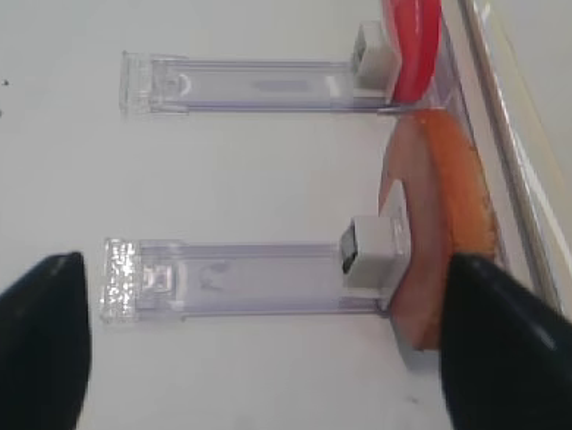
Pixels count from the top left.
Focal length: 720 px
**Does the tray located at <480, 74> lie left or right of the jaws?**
right

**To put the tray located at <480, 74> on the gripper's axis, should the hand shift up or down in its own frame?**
down

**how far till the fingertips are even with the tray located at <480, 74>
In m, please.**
0.292m

